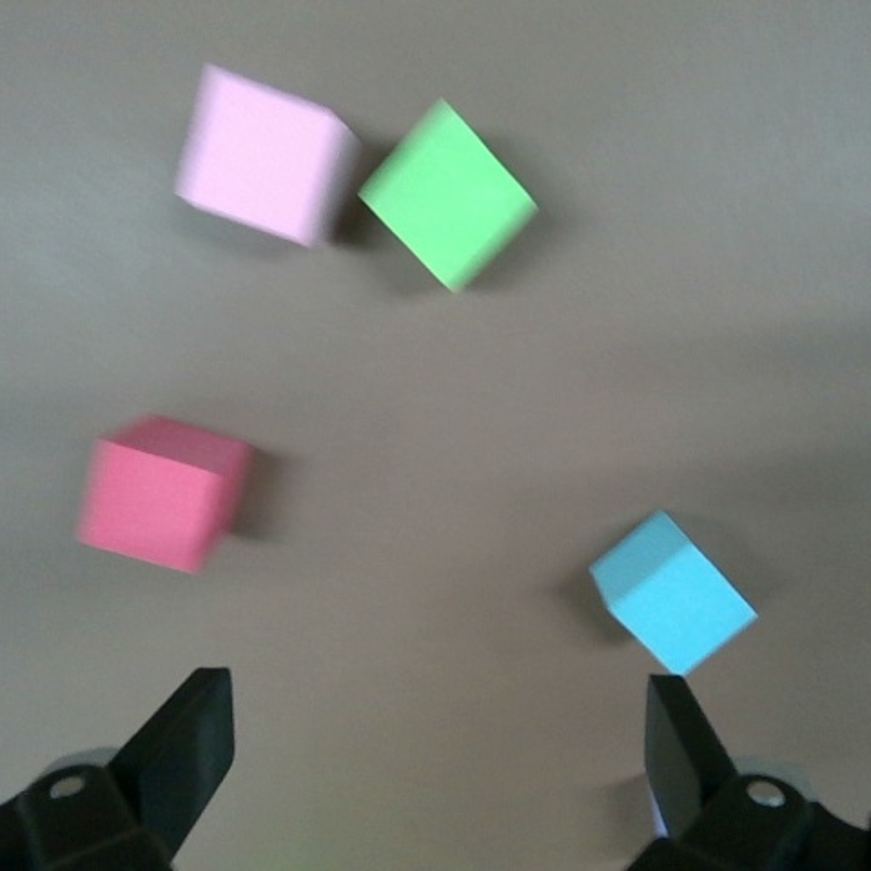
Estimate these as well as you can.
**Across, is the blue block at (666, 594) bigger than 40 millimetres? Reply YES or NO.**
YES

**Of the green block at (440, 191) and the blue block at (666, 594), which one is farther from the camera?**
the blue block

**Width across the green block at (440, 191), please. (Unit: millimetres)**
about 67 millimetres

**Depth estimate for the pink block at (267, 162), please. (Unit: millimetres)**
about 326 millimetres

